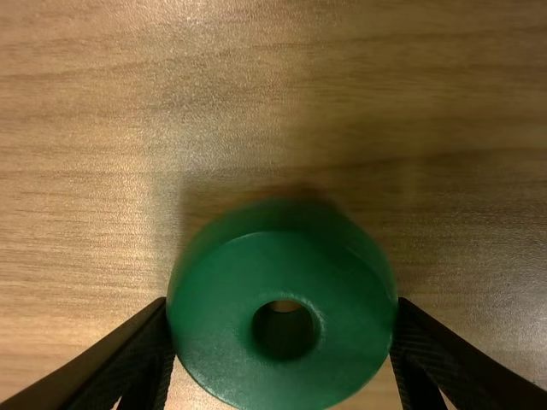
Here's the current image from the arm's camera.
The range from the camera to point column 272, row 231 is 7.0cm.
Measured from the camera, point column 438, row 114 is 8.1cm away.
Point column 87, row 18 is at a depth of 7.5cm.
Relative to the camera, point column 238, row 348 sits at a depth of 7.8cm.
